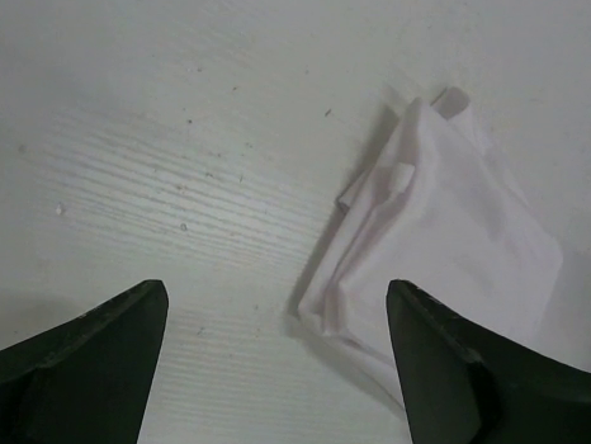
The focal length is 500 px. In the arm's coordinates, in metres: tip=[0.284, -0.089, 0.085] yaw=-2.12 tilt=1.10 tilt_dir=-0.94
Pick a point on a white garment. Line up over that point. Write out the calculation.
White garment: pixel (439, 217)
Going straight down, the gripper lands at: (176, 288)
Gap right in the image: about 0.147 m
Gap up in the image: about 0.040 m
Image right, in the arm's axes = (cos(yaw), sin(yaw)) = (cos(-2.12), sin(-2.12)) = (-0.522, -0.853)
Image up, in the arm's axes = (-sin(yaw), cos(yaw)) = (0.853, -0.522)
Move = gap right * image right + gap up * image up = 0.147 * (-0.522, -0.853) + 0.040 * (0.853, -0.522) = (-0.043, -0.146) m
Target = tip + move = (0.284, -0.089) + (-0.043, -0.146) = (0.241, -0.235) m
Length of the move = sqrt((-0.043)^2 + (-0.146)^2) = 0.152 m
Lined up before the move (within 0.02 m)? 0.152 >= 0.02, so no
